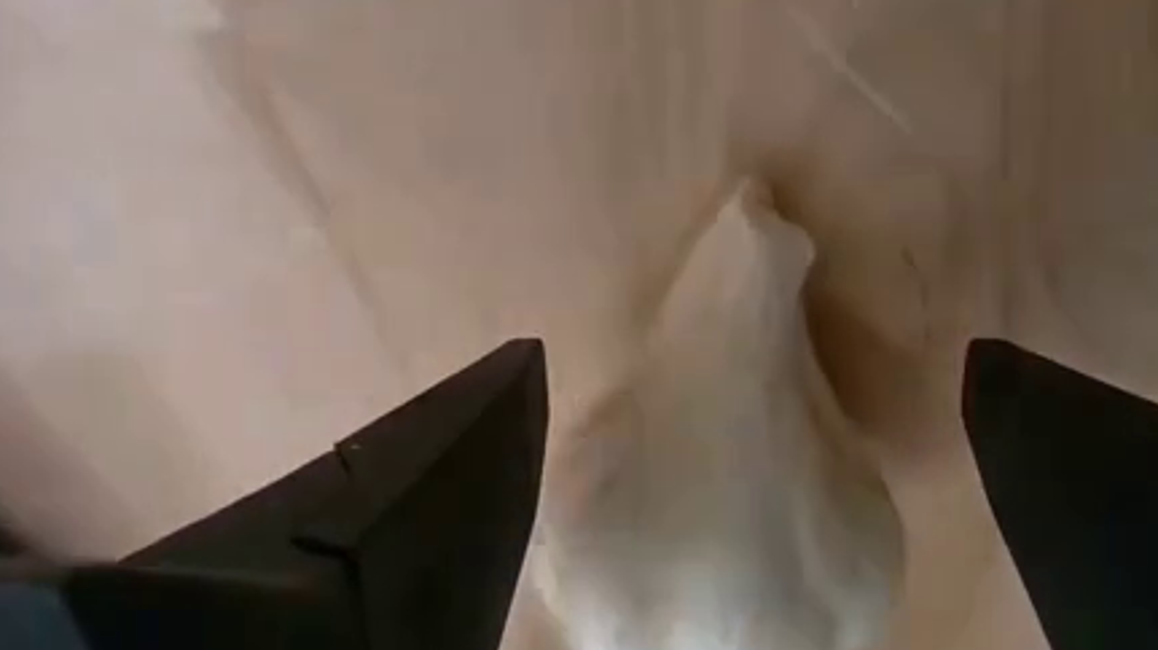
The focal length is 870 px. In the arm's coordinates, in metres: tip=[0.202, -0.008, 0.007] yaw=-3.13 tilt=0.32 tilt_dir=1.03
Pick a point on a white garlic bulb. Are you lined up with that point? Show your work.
White garlic bulb: at (716, 476)
Going straight down, the gripper lands at: (761, 394)
Offset right in the image ≈ -0.005 m
Offset up in the image ≈ -0.007 m
Image right, in the arm's axes = (cos(yaw), sin(yaw)) = (cos(-3.13), sin(-3.13)) = (-1.000, -0.012)
Image up, in the arm's axes = (-sin(yaw), cos(yaw)) = (0.012, -1.000)
Move = offset right × image right + offset up × image up = -0.005 × (-1.000, -0.012) + (-0.007) × (0.012, -1.000) = (0.005, 0.007) m
Target = tip + move = (0.202, -0.008) + (0.005, 0.007) = (0.207, -0.001) m
Length of the move = √(0.005² + 0.007²) = 0.009 m
Lined up (within 0.02 m)? 0.009 < 0.02, so yes
